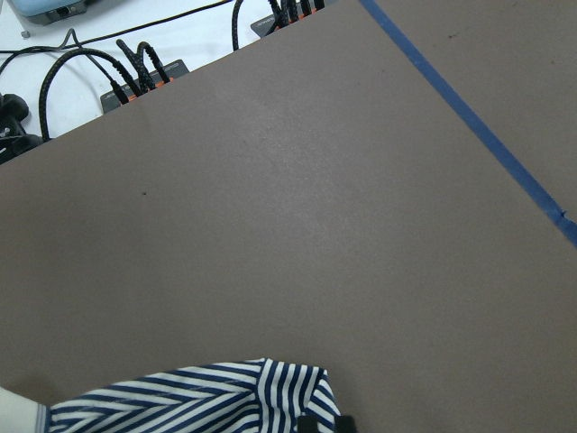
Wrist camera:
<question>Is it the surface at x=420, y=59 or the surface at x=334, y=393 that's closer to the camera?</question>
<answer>surface at x=334, y=393</answer>
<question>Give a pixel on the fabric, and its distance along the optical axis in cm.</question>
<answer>x=207, y=396, 22 cm</answer>
